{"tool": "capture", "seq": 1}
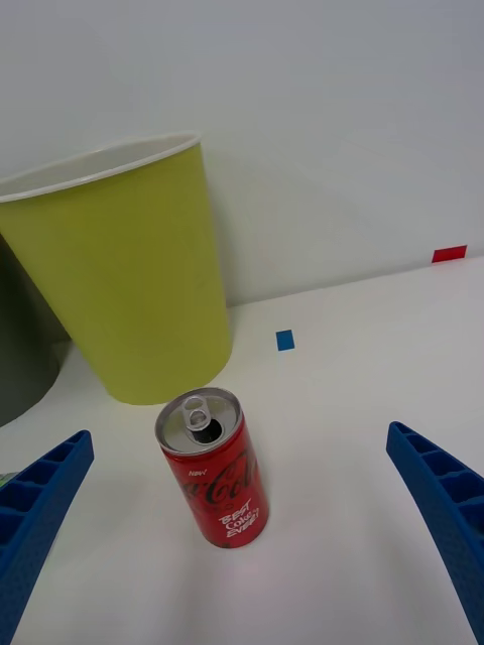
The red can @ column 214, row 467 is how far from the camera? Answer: About 21.9 cm.
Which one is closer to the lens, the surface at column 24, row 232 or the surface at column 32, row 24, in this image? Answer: The surface at column 24, row 232.
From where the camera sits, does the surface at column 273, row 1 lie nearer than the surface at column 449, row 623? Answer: Nope.
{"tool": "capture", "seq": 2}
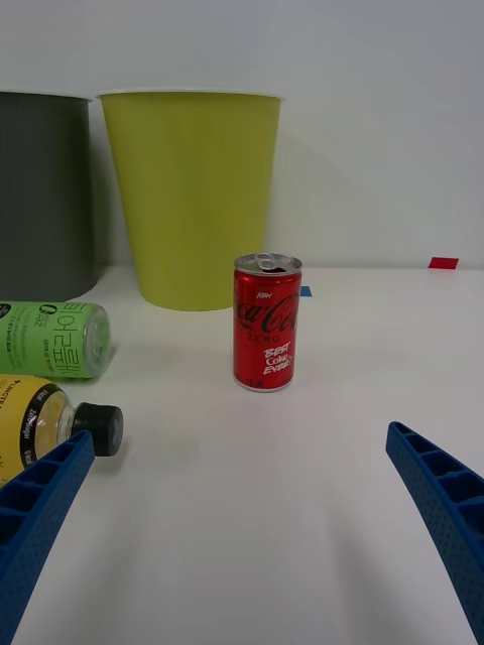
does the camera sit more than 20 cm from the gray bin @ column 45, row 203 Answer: Yep.
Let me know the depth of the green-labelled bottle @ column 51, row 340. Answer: About 30.7 cm.
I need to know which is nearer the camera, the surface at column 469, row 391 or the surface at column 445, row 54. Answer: The surface at column 469, row 391.
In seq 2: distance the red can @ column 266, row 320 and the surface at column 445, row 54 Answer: About 46.7 cm.
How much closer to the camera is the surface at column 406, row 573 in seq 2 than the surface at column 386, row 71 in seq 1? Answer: 21.3 cm.
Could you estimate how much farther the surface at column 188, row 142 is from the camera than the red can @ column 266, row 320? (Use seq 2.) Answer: About 7.9 cm.
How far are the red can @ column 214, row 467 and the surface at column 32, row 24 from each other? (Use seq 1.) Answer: About 43.1 cm.
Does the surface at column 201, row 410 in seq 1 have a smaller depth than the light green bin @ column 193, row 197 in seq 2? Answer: Yep.
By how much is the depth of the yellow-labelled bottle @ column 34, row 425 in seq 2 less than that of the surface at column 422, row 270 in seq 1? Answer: 30.6 cm.
